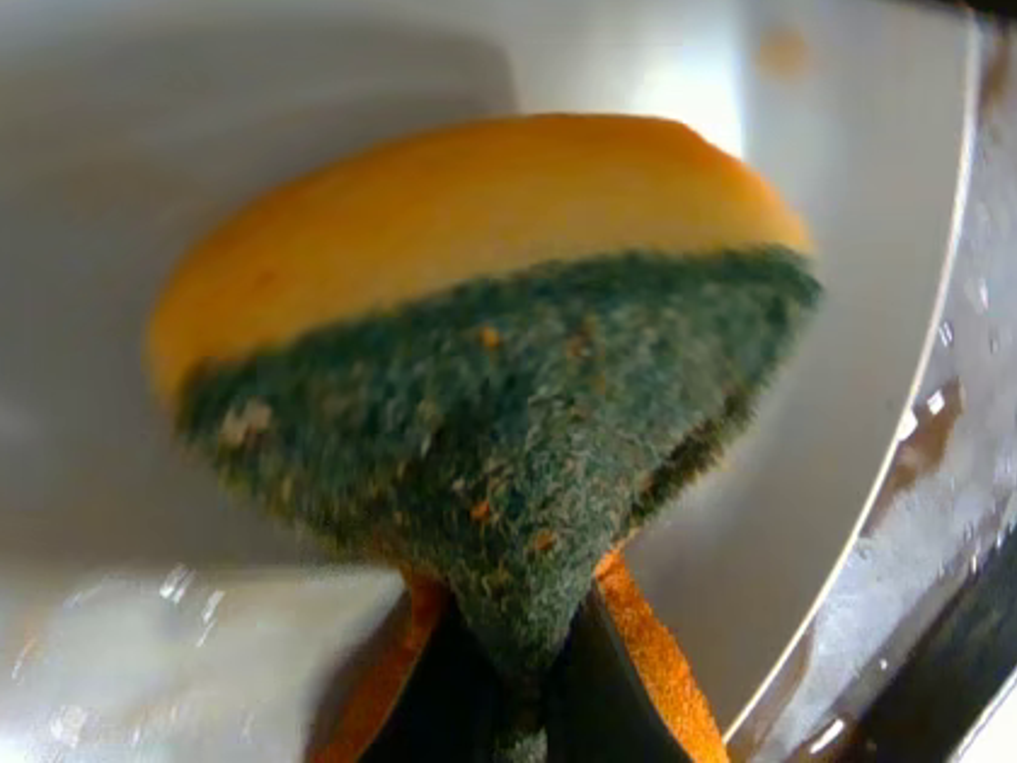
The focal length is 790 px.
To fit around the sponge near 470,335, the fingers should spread 2.0 in.
